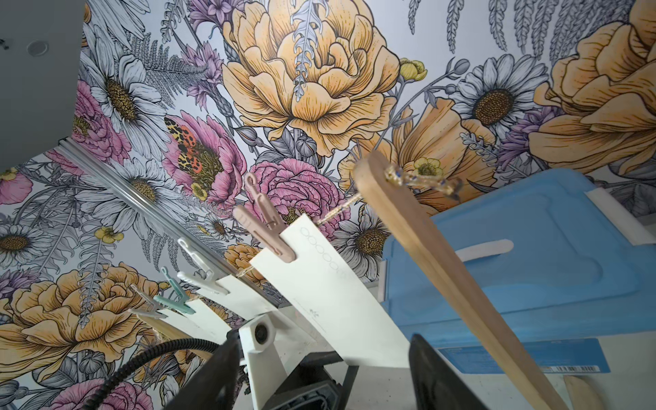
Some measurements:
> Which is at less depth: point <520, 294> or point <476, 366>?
point <520, 294>
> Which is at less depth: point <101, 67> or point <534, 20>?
point <534, 20>
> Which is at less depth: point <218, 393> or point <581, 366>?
point <218, 393>
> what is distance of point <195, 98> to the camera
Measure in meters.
0.540 meters
